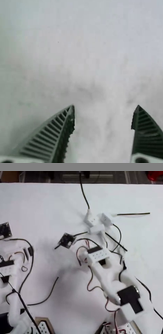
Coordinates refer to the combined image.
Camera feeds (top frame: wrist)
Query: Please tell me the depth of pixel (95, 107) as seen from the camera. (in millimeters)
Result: About 149 millimeters from the camera.
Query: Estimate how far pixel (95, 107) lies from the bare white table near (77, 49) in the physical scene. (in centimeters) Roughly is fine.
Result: Best guess: 6 centimeters.
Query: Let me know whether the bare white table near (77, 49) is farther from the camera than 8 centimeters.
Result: Yes
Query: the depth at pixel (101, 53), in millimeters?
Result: 155 millimeters from the camera.
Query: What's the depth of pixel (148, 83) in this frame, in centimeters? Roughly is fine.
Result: That's 16 centimeters.
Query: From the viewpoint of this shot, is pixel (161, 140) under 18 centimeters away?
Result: Yes
